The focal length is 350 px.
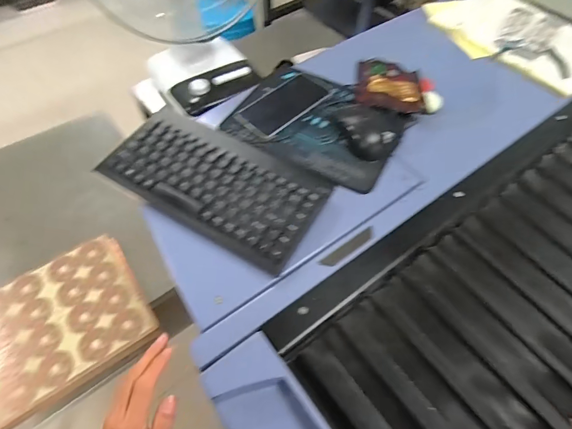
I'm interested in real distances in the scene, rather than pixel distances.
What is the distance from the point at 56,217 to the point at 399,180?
0.901 m

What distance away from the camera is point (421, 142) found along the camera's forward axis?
0.534 m

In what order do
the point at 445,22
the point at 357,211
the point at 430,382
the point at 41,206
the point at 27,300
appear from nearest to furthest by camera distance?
1. the point at 430,382
2. the point at 357,211
3. the point at 27,300
4. the point at 445,22
5. the point at 41,206

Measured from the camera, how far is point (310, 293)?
0.404 m

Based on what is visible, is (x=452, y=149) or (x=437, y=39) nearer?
(x=452, y=149)

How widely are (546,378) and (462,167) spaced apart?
0.279m

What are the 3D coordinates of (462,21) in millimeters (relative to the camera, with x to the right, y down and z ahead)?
(364, -397, 719)

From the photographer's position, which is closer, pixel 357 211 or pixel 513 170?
pixel 357 211

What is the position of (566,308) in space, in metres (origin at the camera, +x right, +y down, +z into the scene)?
(0.324, 0.109, 0.404)

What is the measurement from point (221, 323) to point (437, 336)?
0.240 metres

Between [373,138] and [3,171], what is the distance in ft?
2.890

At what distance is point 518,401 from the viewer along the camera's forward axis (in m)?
0.347

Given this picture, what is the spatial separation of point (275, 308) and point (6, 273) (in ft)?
2.717

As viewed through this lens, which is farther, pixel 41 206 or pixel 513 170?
pixel 41 206

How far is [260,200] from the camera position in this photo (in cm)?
44.6

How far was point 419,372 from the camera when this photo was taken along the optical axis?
0.373 m

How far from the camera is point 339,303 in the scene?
397 millimetres

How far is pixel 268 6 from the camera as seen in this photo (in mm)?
2118

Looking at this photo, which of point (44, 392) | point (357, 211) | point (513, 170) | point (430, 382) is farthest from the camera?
point (44, 392)

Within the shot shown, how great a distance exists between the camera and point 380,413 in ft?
1.179

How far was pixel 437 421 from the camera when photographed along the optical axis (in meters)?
0.352

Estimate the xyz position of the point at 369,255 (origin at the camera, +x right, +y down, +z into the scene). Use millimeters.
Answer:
(103, 51, 431)

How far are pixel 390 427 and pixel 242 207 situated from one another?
289 millimetres
